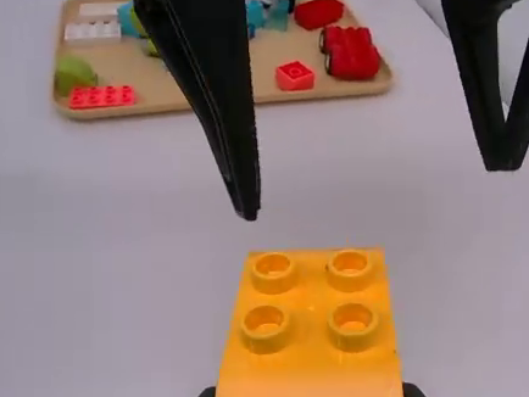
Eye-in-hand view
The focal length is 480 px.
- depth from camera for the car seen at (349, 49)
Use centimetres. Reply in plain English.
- Depth: 56.0 centimetres.
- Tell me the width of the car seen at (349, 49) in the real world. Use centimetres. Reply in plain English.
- 6.4 centimetres
